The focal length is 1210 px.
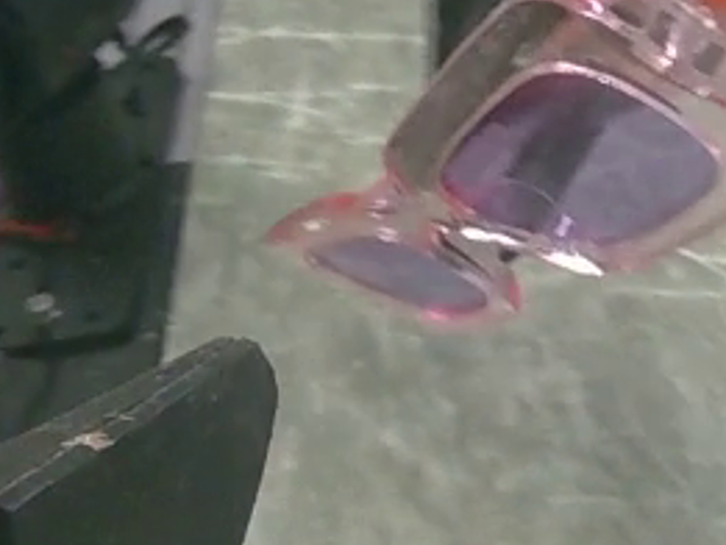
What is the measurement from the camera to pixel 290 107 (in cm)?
64.2

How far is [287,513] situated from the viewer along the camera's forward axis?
18.24 inches

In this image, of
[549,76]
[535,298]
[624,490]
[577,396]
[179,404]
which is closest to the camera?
[179,404]

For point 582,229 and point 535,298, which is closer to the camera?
point 582,229

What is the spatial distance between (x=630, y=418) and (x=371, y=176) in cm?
19.5

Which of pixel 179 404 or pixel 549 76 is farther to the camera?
pixel 549 76

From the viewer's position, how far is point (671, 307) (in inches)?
19.18

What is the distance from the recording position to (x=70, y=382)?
531 millimetres

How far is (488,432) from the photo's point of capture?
465mm

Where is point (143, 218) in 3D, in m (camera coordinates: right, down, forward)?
(-0.095, -0.025, 0.585)

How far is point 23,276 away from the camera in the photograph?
572mm

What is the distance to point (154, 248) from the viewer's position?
0.572m

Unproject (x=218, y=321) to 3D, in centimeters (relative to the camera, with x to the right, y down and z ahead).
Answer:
(-5.8, 2.0, 54.3)

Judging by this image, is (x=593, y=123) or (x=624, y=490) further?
(x=624, y=490)

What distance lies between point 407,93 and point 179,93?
0.395 feet

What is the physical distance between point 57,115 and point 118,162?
0.042 metres

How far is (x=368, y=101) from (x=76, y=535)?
1.762 feet

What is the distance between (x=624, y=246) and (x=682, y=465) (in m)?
0.279

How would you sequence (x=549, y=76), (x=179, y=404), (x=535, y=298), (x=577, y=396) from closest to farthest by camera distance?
(x=179, y=404), (x=549, y=76), (x=577, y=396), (x=535, y=298)

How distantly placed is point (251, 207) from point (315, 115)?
0.234 ft

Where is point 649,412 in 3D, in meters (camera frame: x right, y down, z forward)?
(0.109, 0.054, 0.453)

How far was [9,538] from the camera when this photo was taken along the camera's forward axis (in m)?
0.099

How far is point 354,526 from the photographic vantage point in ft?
1.478
